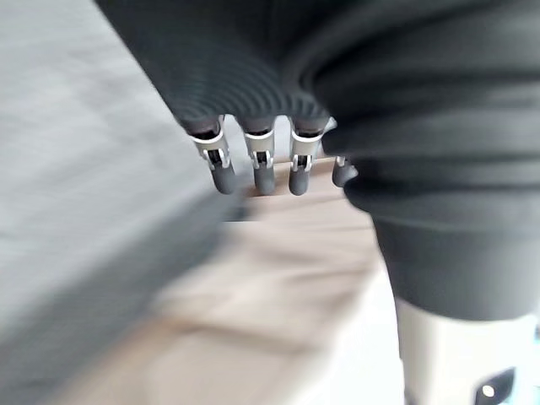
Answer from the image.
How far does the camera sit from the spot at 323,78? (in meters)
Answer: 0.062 m
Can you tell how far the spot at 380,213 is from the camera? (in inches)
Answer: 2.8 in
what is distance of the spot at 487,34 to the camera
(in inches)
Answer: 1.7 in
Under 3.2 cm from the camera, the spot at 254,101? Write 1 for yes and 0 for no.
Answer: 0
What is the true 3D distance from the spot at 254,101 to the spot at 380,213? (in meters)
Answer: 0.051 m
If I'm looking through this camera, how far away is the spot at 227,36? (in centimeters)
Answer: 6.1 cm
